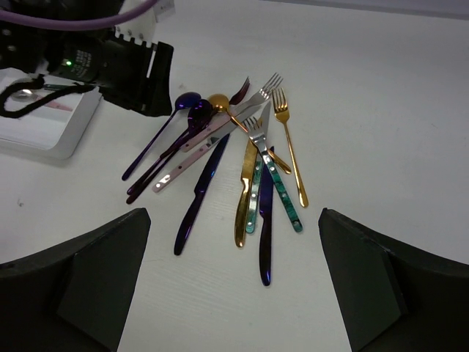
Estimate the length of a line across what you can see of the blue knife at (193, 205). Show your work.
True span ≈ 19.9 cm
Endpoints: (174, 253), (222, 139)
Span in pixels = √((222 - 174)² + (253 - 139)²) = 124 px
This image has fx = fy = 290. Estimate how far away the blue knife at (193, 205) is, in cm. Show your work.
Depth = focal length × true span / span in pixels = 290 × 19.9 / 124 = 46.5 cm
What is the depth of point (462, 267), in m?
0.071
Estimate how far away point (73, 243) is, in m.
0.095
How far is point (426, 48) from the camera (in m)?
0.506
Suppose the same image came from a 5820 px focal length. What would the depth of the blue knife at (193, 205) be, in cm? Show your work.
Depth = focal length × true span / span in pixels = 5820 × 19.9 / 124 = 934.0 cm
